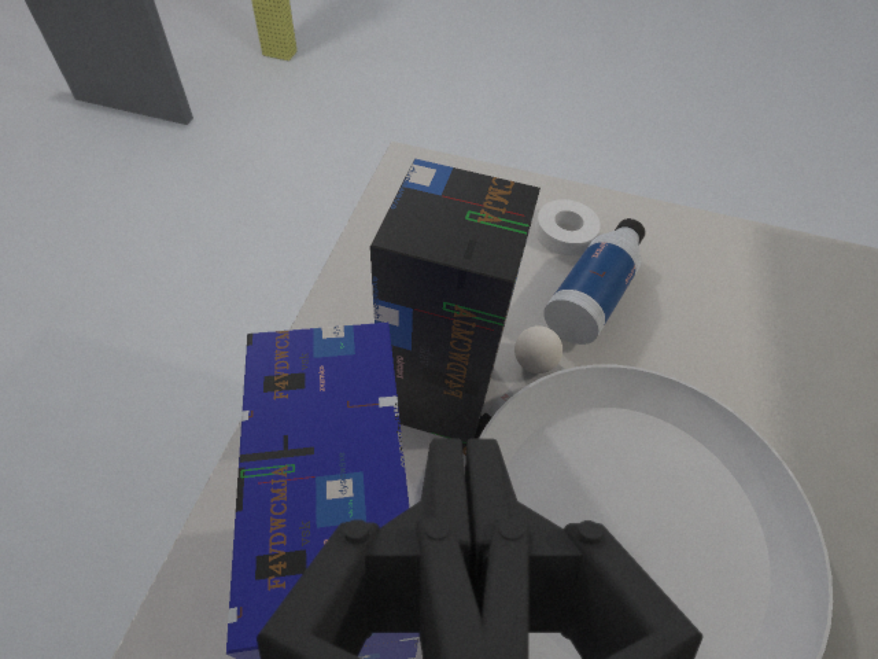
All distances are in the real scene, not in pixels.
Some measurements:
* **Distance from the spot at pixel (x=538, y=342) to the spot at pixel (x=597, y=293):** 0.08 m
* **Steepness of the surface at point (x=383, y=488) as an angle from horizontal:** 0°
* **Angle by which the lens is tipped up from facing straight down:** 36°
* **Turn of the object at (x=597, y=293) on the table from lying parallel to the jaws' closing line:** 56°
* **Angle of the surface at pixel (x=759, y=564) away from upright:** 90°
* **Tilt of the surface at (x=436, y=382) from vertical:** 0°
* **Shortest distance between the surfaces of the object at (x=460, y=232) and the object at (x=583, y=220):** 0.17 m
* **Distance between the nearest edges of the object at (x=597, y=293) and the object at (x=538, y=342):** 0.02 m
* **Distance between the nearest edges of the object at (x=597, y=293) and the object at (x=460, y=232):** 0.07 m
